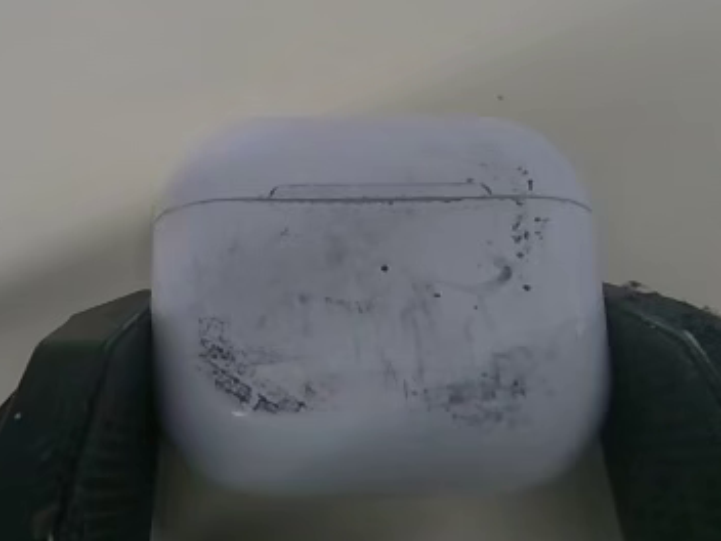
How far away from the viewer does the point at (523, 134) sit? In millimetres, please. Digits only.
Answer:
91
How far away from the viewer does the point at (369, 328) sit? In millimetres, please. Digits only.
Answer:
82
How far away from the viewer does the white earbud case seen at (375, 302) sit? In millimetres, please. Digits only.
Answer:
83
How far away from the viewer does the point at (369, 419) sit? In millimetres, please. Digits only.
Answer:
81
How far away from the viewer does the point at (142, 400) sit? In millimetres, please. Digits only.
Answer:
84
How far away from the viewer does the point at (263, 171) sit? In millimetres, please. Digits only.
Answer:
87
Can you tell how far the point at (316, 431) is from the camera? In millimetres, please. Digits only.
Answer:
80
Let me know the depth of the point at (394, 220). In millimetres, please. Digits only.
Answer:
85
